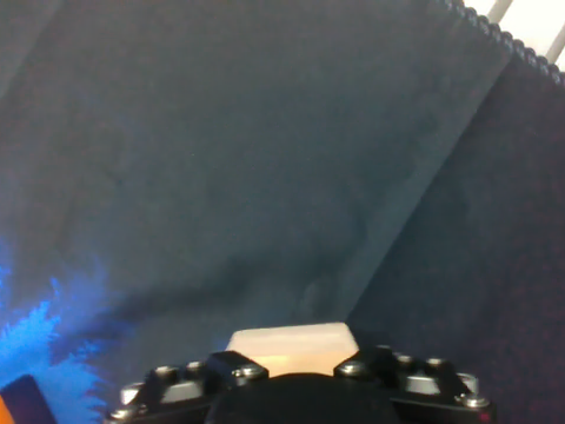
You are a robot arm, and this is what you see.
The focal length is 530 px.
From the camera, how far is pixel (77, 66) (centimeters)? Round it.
29 cm

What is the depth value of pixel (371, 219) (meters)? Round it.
0.29 m

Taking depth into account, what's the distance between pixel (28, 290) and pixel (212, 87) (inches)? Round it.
6 in

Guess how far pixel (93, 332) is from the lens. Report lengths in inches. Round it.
12 in

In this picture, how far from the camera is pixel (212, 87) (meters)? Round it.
0.29 m

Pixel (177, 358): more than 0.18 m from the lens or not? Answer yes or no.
yes

